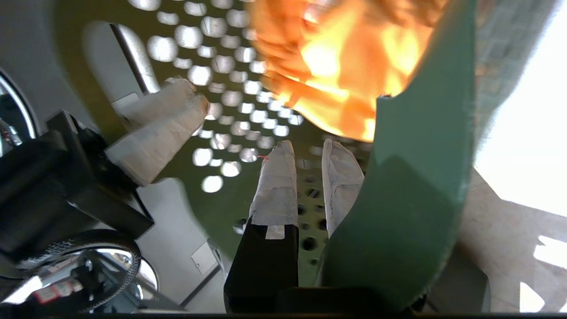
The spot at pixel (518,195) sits 40 cm from the camera.
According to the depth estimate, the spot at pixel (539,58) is 31 cm from the camera.
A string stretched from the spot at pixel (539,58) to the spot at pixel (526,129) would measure 9 cm.
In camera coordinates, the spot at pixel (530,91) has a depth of 33 cm.
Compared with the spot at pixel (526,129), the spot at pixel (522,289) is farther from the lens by 12 cm.
